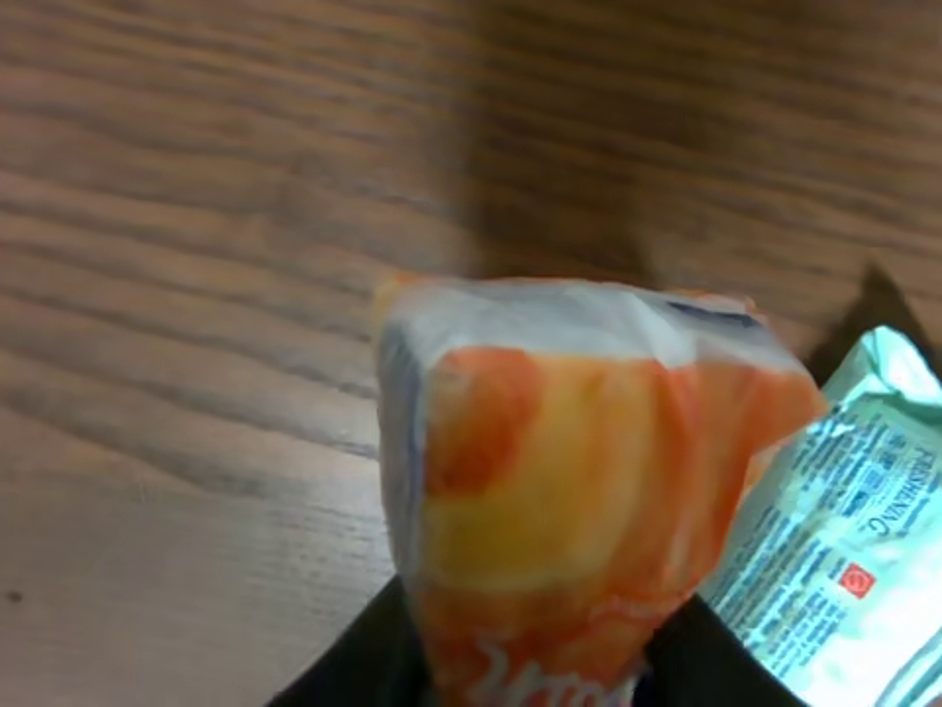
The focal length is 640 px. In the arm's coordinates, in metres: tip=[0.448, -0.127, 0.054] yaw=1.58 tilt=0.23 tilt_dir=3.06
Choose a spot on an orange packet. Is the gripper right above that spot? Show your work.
Orange packet: pixel (564, 493)
Spot straight below the gripper: (520, 439)
Offset right in the picture: about 0.004 m
Offset up in the picture: about 0.027 m (measured parallel to the ground, though from here the point appears below the landing spot)
Picture right, in the arm's axes = (cos(yaw), sin(yaw)) = (cos(1.58), sin(1.58)) = (-0.009, 1.000)
Picture up, in the arm's axes = (-sin(yaw), cos(yaw)) = (-1.000, -0.009)
Move = offset right * picture right + offset up * picture up = 0.004 * (-0.009, 1.000) + 0.027 * (-1.000, -0.009) = (-0.027, 0.004) m
Target = tip + move = (0.448, -0.127) + (-0.027, 0.004) = (0.421, -0.123) m
Length of the move = sqrt((-0.027)^2 + 0.004^2) = 0.027 m
Lined up (within 0.02 m)? 0.027 >= 0.02, so no
